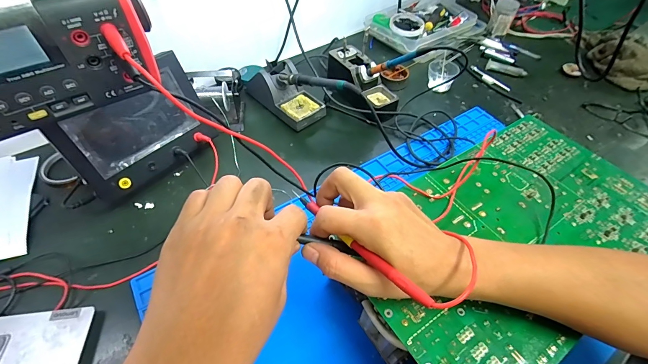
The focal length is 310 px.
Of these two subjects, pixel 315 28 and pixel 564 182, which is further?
pixel 315 28

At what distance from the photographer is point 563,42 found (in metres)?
0.854

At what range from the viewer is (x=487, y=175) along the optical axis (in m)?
0.392

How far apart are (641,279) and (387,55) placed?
2.306ft

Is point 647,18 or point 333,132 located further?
point 647,18

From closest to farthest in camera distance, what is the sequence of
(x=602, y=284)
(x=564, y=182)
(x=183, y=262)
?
(x=183, y=262) → (x=602, y=284) → (x=564, y=182)

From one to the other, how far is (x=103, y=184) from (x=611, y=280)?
584 mm

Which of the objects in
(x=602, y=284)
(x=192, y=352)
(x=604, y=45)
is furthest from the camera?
(x=604, y=45)

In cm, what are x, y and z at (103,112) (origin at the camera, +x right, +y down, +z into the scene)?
(-30.3, -9.5, 42.8)

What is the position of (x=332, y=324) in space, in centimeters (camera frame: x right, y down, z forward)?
(1.0, 17.4, 38.0)

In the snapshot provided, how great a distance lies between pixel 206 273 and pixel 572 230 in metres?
0.382

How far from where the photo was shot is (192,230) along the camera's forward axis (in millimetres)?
189

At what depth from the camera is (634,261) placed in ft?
0.856

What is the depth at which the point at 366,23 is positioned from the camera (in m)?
0.839

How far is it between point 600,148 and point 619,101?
0.157 metres

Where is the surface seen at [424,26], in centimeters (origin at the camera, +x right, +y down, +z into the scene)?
(26.2, -40.6, 81.3)

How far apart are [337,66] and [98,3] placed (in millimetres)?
507

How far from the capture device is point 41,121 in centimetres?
24.2

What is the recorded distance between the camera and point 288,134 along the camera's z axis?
64.2 cm

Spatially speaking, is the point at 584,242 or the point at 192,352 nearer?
the point at 192,352

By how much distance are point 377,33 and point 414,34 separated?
0.094 metres

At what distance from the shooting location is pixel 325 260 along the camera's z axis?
24.9 centimetres

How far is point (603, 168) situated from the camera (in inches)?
15.91
